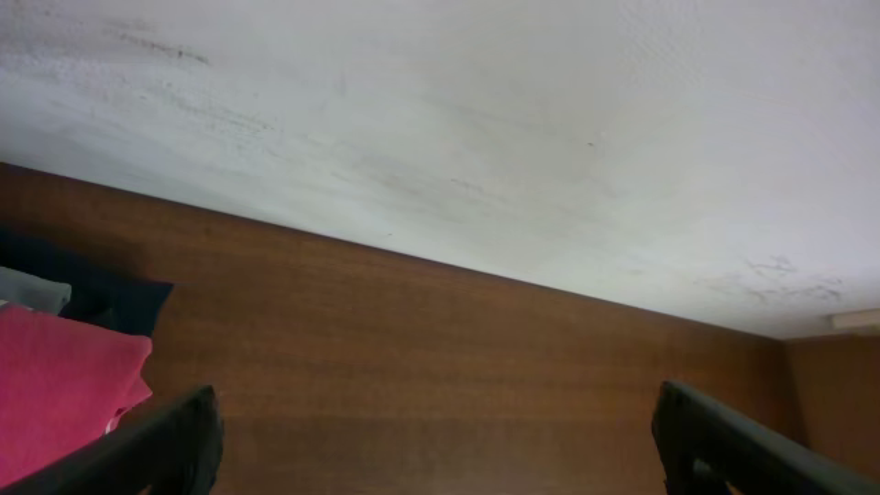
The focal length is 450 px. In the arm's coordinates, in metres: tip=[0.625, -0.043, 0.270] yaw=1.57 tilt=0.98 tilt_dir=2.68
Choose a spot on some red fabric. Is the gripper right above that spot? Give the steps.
Red fabric: at (72, 384)
Going straight down, the gripper lands at: (216, 419)
Offset right in the picture: about -0.073 m
Offset up in the picture: about 0.009 m
Picture right, in the arm's axes = (cos(yaw), sin(yaw)) = (cos(1.57), sin(1.57)) = (0.001, 1.000)
Picture up, in the arm's axes = (-sin(yaw), cos(yaw)) = (-1.000, 0.001)
Move = offset right * picture right + offset up * picture up = -0.073 * (0.001, 1.000) + 0.009 * (-1.000, 0.001) = (-0.009, -0.073) m
Goal = tip + move = (0.625, -0.043) + (-0.009, -0.073) = (0.616, -0.116) m
Length of the move = sqrt((-0.009)^2 + (-0.073)^2) = 0.074 m
Lined up (within 0.02 m)? 0.074 >= 0.02, so no
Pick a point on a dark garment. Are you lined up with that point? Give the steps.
Dark garment: at (117, 301)
Going straight down, the gripper lands at: (216, 419)
Offset right in the picture: about -0.073 m
Offset up in the picture: about 0.064 m
Picture right, in the arm's axes = (cos(yaw), sin(yaw)) = (cos(1.57), sin(1.57)) = (0.001, 1.000)
Picture up, in the arm's axes = (-sin(yaw), cos(yaw)) = (-1.000, 0.001)
Move = offset right * picture right + offset up * picture up = -0.073 * (0.001, 1.000) + 0.064 * (-1.000, 0.001) = (-0.064, -0.073) m
Goal = tip + move = (0.625, -0.043) + (-0.064, -0.073) = (0.561, -0.116) m
Length of the move = sqrt((-0.064)^2 + (-0.073)^2) = 0.097 m
Lined up (within 0.02 m)? 0.097 >= 0.02, so no
